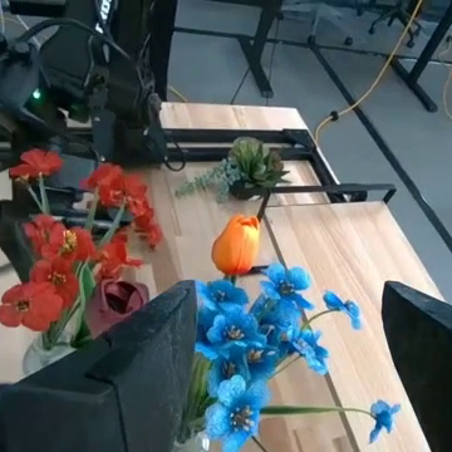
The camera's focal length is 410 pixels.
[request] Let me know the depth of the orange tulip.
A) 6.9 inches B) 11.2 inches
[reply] B
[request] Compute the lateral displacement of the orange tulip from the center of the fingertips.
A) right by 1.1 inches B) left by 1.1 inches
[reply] B
